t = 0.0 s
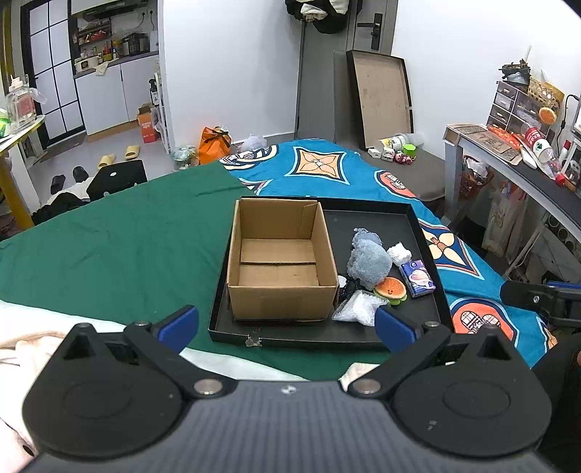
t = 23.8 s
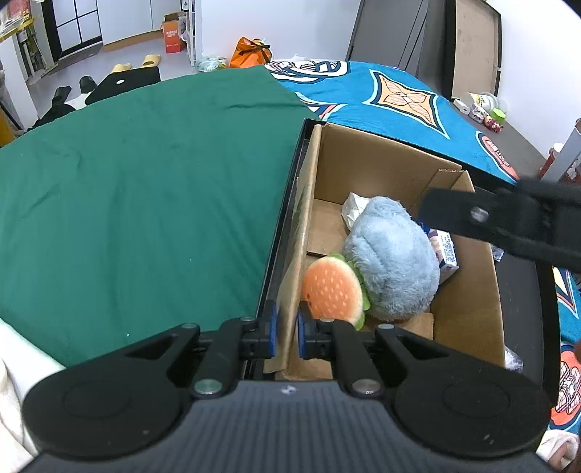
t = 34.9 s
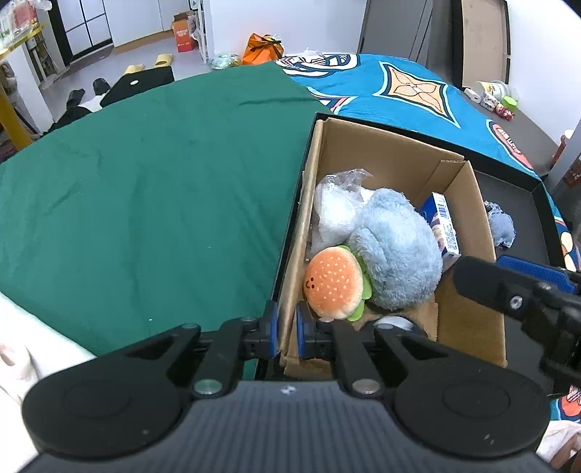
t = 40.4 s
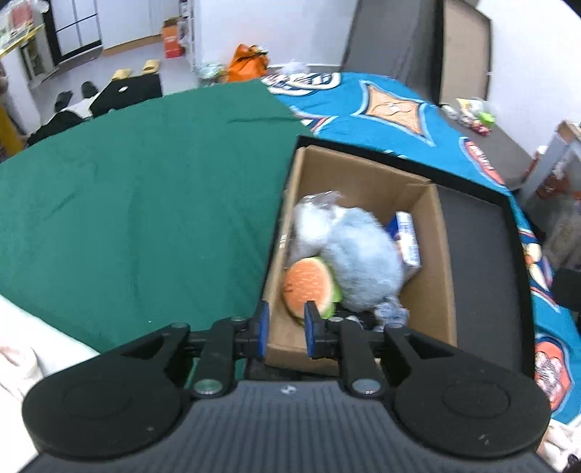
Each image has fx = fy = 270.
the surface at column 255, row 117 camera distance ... 46 cm
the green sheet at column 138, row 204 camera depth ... 34 cm
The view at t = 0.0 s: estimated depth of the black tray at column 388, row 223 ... 60 cm
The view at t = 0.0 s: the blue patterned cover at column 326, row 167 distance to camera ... 78 cm
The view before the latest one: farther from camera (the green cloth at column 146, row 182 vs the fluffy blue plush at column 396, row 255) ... the green cloth
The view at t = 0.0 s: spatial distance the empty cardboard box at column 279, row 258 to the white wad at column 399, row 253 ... 23 cm
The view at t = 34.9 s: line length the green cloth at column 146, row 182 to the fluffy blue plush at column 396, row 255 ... 31 cm
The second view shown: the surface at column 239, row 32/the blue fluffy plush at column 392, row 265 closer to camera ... the blue fluffy plush at column 392, row 265
